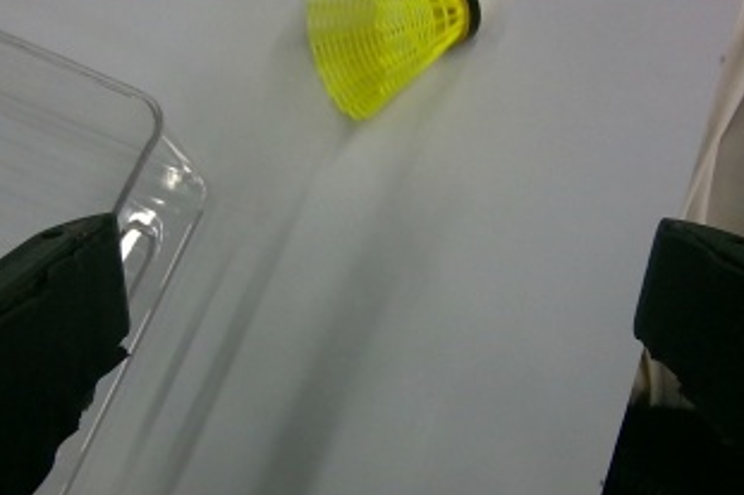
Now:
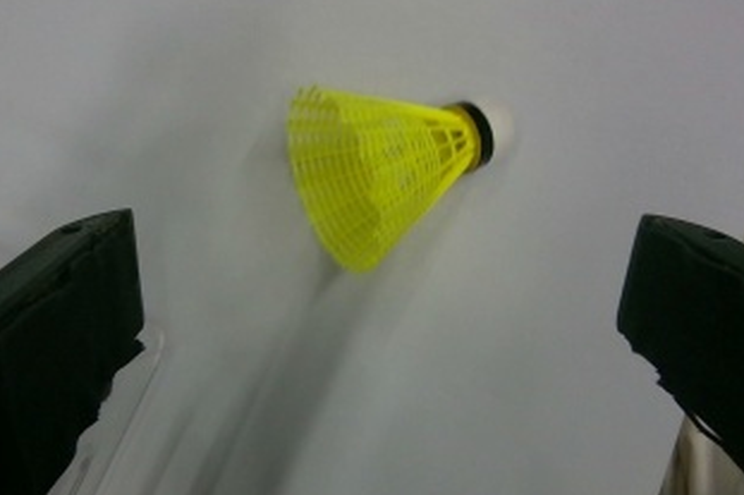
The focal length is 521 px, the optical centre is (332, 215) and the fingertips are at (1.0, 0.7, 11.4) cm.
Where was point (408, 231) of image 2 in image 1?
[408, 91]
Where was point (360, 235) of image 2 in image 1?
[361, 86]
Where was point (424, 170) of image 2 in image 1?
[423, 40]
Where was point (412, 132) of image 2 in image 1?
[416, 6]
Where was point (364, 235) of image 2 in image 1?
[366, 86]
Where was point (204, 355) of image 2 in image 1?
[241, 204]
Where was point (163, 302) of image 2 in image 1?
[205, 162]
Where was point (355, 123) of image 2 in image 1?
out of view
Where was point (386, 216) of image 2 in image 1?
[389, 74]
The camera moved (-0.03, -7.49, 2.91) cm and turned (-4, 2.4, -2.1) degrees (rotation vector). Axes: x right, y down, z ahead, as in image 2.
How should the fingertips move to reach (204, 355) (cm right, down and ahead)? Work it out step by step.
In image 1: (241, 204)
Lens distortion: small
Corrected for the turn = (241, 204) rotated by (4, -2.4, 2.1) degrees = (219, 163)
Shift in y = 163 - 355 = -192 px
Pixels from centre = 163 - 215 = -52 px
Depth = (focal length * move down - pixels from centre * move ahead) / shift = (521 * (-7.49) - (-52) * 2.91) / (-192) = (-3902.29 - (-151.32)) / (-192) = -3750.97 / (-192) = 19.5 cm
Right of the camera = (x - centre x) * depth / focal length = (204 - 332) * 19.5 / 521 = -4.8 cm
Down from the camera = (y - centre y) * depth / focal length = (355 - 215) * 19.5 / 521 = 5.2 cm
From the fingertips = (right, down, depth) - fingertips = (-4.8, 5.2, 19.5) - (1.0, 0.7, 11.4) = (-5.8, 4.5, 8.1) cm
If I closed now, would that point be between the fingertips? no
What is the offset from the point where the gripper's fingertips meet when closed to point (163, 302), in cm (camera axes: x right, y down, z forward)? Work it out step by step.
In image 1: (205, 162)
Lens distortion: small
Corrected for the turn = (205, 162) rotated by (4, -2.4, 2.1) degrees = (183, 119)
Shift in y = 119 - 302 = -183 px
Pixels from centre = 119 - 215 = -96 px
Depth = (focal length * move down - pixels from centre * move ahead) / shift = (521 * (-7.49) - (-96) * 2.91) / (-183) = (-3902.29 - (-279.36)) / (-183) = -3622.93 / (-183) = 19.8 cm
Right of the camera = (x - centre x) * depth / focal length = (163 - 332) * 19.8 / 521 = -6.4 cm
Down from the camera = (y - centre y) * depth / focal length = (302 - 215) * 19.8 / 521 = 3.3 cm
From the fingertips = (right, down, depth) - fingertips = (-6.4, 3.3, 19.8) - (1.0, 0.7, 11.4) = (-7.4, 2.6, 8.4) cm
If I closed now, would that point be between the fingertips? no
